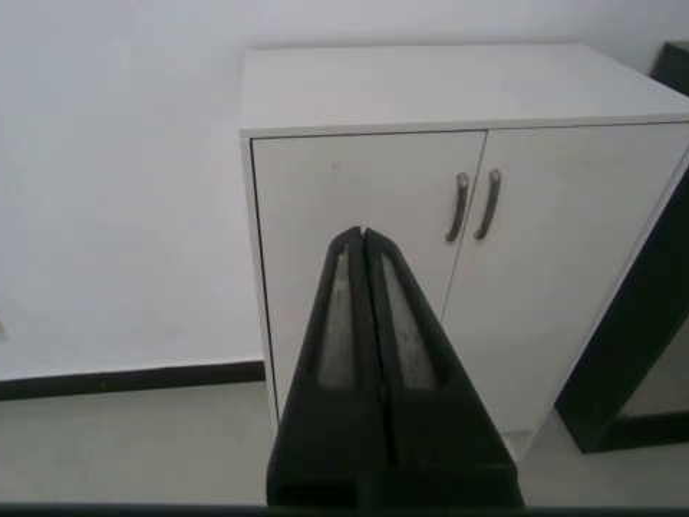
Question: Of the surface at (544, 455) and the surface at (653, 46), is the latter farther from the camera?
Answer: no

Question: Of the surface at (524, 75) and the surface at (414, 183), is the latter farther from the camera?
Answer: no

Question: Give me the depth of the surface at (32, 111). In metres, please.
Answer: 0.67 metres

Question: Estimate the distance between the camera and the surface at (79, 125). In metres, please.
Answer: 0.69 metres

Question: How far does the surface at (546, 285) lie from the point of view of this shot, in metres?
Answer: 0.65 metres

